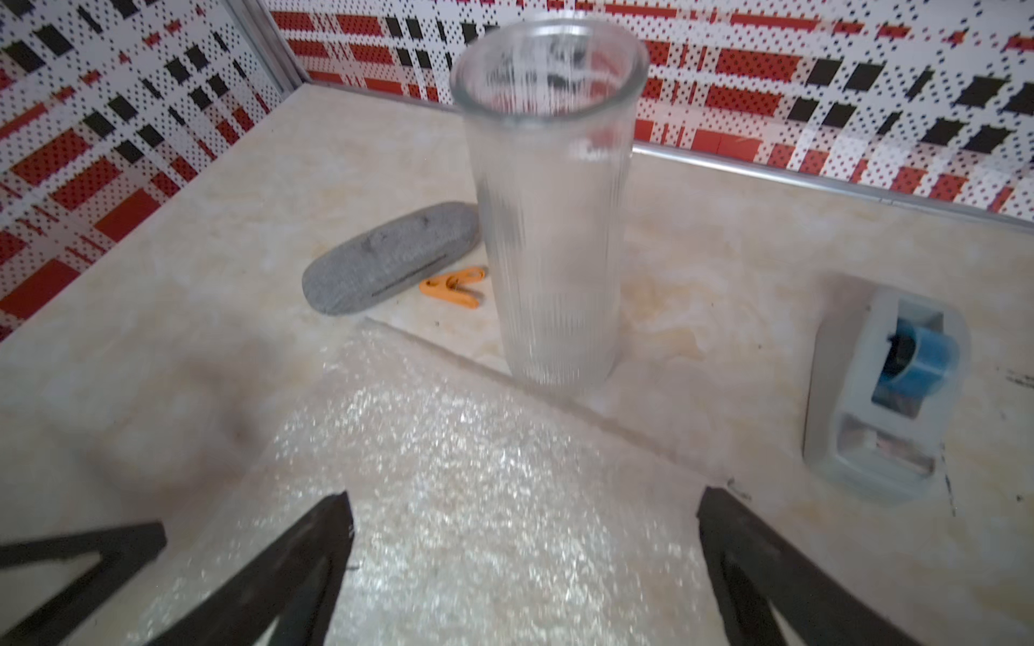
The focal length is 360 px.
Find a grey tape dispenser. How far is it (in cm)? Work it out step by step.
Location: (840, 391)
Edge pixels: (850, 487), (910, 293)
Size in pixels = sqrt((910 - 850)^2 + (487 - 293)^2) = 203 px
Real size: about 12.1 cm
Depth = focal length * real size / size in pixels = 360 * 12.1 / 203 = 21.5 cm
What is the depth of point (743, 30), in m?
0.322
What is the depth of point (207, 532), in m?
0.251
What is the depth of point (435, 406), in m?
0.280
